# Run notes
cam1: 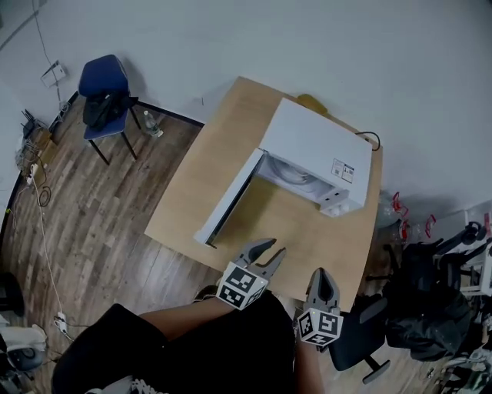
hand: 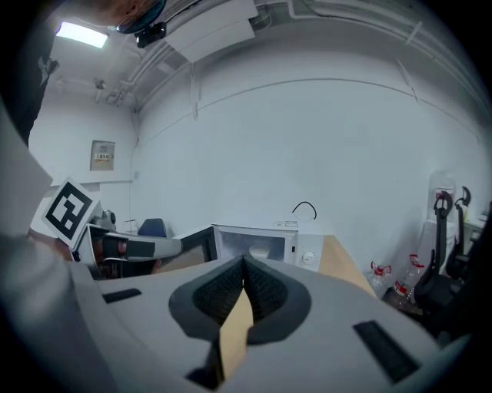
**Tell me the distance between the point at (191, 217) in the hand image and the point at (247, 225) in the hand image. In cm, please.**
101.4 centimeters or so.

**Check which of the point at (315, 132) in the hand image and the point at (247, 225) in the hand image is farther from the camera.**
The point at (315, 132) in the hand image lies farther out.

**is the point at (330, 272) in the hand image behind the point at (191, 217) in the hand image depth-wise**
No.

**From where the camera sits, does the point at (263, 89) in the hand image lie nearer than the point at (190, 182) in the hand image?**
Yes.

